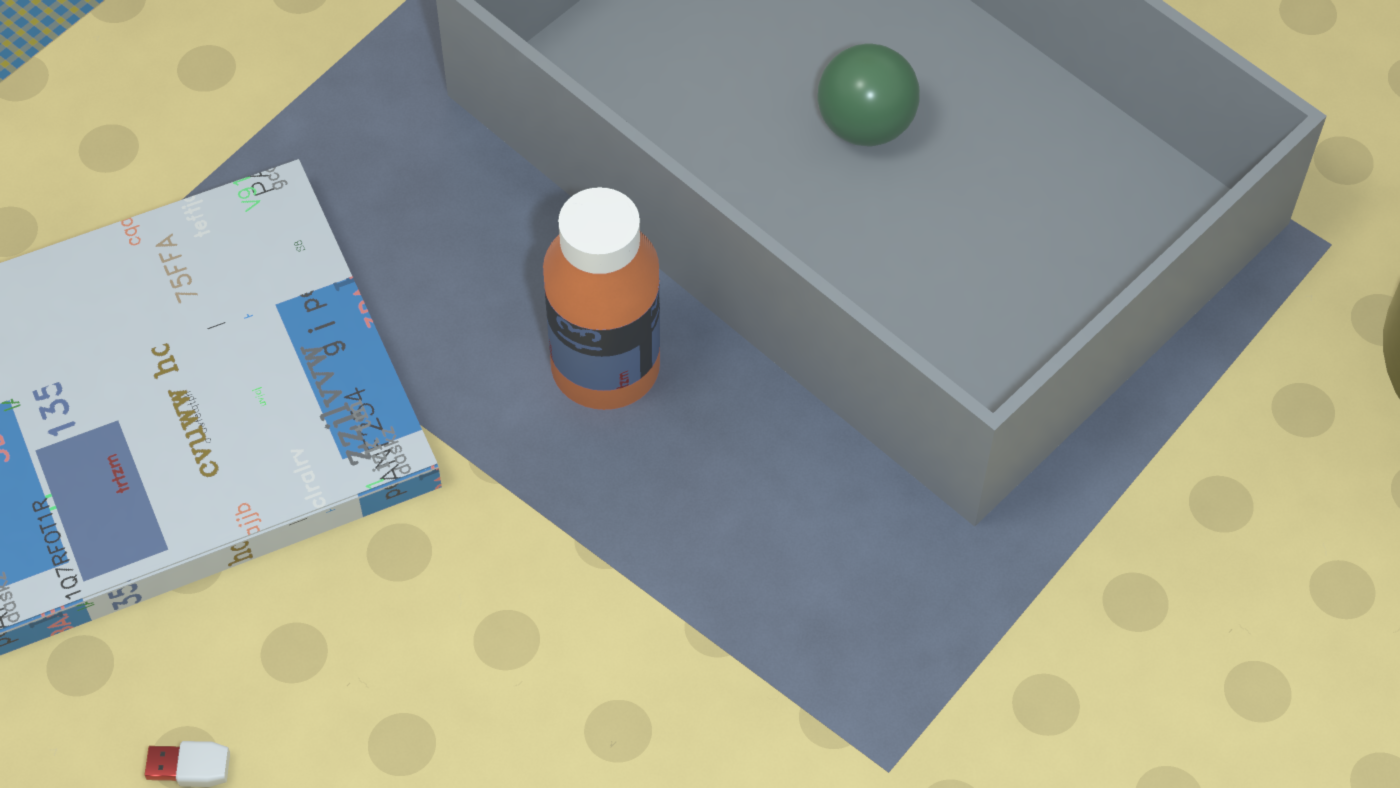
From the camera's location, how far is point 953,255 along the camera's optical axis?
1089mm

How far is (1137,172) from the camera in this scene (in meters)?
1.111

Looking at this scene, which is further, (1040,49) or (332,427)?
(1040,49)

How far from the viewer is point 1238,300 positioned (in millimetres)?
1082

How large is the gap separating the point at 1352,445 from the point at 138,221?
498 mm

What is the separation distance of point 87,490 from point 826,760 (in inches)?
11.85

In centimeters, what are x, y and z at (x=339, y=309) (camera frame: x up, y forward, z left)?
(3.4, 105.5, 14.4)

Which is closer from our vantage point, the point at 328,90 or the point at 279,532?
the point at 279,532

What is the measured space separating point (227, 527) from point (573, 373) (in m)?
0.146

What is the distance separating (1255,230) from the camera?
106.6 cm

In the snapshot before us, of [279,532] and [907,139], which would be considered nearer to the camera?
[279,532]

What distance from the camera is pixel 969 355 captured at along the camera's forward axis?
1.064 meters

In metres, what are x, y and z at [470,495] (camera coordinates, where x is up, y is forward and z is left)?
(-0.040, 1.033, 0.090)

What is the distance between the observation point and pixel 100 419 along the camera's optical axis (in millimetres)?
1028

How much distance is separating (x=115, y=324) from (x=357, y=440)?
0.371 feet

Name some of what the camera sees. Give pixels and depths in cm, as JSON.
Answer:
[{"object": "ball", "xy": [868, 94], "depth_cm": 108.3}]

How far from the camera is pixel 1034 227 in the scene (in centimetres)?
109.6

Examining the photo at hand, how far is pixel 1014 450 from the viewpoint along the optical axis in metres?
1.001
